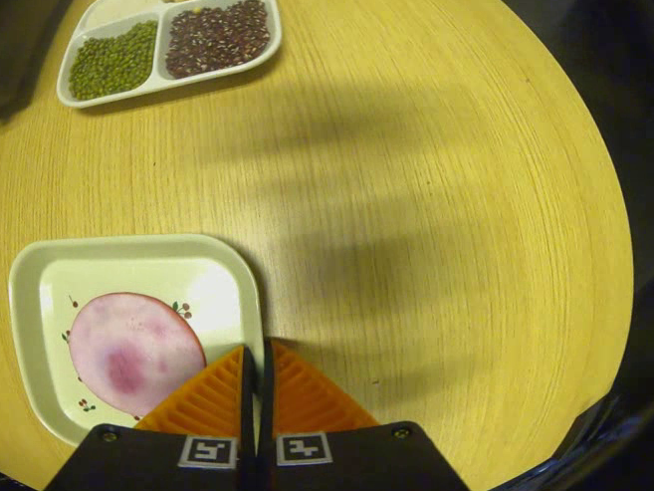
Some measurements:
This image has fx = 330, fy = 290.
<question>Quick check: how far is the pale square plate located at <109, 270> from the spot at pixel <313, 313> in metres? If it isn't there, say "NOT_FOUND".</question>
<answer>about 0.110 metres</answer>
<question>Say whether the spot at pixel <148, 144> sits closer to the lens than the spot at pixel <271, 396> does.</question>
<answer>no</answer>
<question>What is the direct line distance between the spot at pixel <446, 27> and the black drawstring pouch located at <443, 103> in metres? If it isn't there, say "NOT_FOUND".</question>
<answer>NOT_FOUND</answer>
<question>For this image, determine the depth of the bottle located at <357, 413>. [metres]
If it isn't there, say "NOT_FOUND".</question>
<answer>NOT_FOUND</answer>
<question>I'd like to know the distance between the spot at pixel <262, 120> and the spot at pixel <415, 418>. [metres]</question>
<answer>about 0.203 metres</answer>
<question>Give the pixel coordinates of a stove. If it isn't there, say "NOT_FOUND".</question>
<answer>NOT_FOUND</answer>
